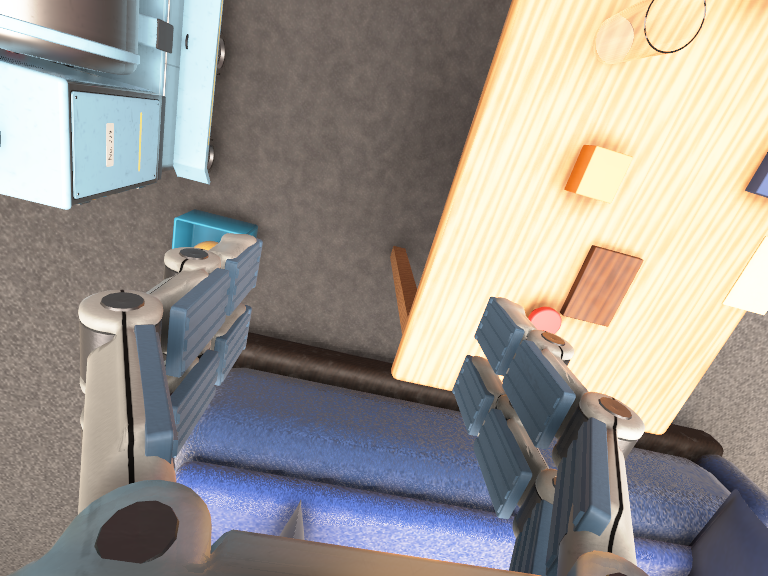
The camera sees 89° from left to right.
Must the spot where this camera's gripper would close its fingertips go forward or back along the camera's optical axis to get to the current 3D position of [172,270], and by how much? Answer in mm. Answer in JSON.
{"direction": "back", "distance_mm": 38}

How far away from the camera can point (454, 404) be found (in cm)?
143.9

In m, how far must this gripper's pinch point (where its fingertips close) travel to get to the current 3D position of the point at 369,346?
1.412

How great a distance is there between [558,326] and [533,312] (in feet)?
0.163

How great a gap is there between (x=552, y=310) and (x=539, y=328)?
3.8 cm

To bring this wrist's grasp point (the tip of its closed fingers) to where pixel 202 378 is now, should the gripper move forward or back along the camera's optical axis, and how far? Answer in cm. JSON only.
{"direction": "back", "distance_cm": 3.4}

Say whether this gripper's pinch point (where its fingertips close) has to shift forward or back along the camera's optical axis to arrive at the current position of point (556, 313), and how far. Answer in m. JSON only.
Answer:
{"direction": "forward", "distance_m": 0.516}

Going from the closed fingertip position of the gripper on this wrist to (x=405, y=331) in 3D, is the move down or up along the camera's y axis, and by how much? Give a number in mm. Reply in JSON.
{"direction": "down", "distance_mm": 61}

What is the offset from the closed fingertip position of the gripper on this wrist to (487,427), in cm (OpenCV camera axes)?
(4.3, 3.0, -1.2)

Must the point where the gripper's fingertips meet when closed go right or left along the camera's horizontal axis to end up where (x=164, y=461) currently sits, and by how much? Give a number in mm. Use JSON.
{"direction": "left", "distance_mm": 26}

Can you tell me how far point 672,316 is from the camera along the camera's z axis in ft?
2.343

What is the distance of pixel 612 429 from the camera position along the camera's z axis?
0.298ft

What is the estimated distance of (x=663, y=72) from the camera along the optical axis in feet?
1.850

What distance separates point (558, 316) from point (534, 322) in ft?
0.135

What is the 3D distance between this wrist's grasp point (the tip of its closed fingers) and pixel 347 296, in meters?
1.319

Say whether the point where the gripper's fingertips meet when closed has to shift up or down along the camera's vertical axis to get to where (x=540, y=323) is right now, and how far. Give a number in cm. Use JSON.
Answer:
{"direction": "down", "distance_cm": 4.2}

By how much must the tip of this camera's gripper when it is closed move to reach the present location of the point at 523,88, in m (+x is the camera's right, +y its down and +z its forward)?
(0.208, -0.306, 0.418)

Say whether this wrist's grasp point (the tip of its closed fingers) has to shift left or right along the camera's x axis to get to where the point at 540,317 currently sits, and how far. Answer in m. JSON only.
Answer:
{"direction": "right", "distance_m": 0.272}

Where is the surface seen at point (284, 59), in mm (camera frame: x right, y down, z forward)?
(-296, -679, 1167)

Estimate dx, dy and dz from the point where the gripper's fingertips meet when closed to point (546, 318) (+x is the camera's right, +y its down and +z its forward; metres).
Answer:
(0.283, 0.033, 0.519)
